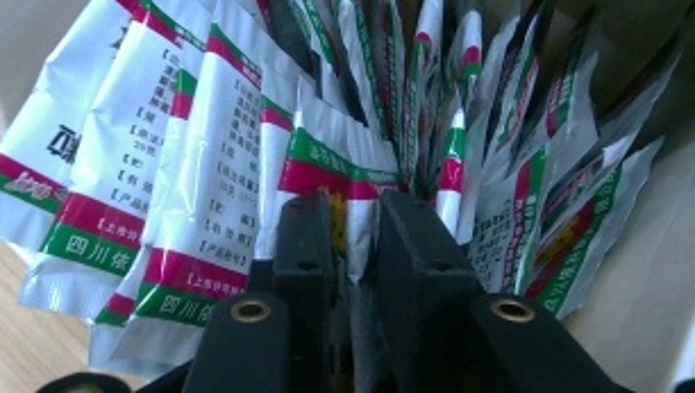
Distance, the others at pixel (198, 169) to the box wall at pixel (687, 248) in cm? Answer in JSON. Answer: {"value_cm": 9}
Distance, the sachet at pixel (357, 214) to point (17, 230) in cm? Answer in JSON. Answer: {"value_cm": 7}
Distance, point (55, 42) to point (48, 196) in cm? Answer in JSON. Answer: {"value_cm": 4}
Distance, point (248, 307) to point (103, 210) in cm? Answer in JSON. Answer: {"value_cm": 5}
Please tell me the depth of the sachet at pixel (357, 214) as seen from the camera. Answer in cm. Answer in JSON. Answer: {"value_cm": 10}
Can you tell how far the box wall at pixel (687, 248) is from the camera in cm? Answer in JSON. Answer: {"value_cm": 9}
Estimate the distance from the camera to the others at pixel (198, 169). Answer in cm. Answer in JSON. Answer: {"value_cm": 10}
